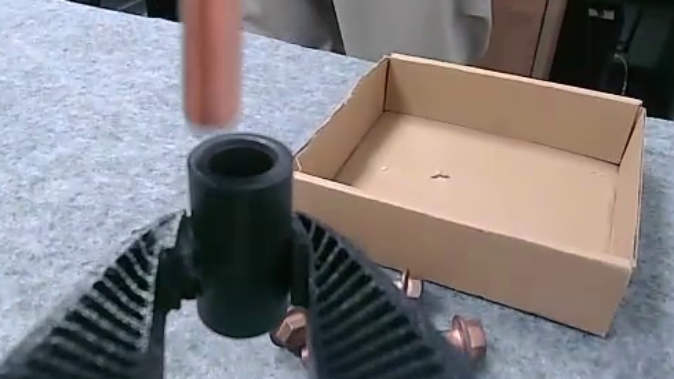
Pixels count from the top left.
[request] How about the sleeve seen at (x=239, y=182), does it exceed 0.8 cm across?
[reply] yes
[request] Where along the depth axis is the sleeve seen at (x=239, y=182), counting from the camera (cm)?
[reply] about 11 cm
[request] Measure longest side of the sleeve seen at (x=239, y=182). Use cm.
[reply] about 4 cm
